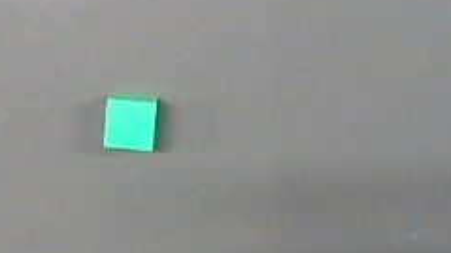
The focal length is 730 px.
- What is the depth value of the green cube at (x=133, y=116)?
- It's roughly 531 mm from the lens.
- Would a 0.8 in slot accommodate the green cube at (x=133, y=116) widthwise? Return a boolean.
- False
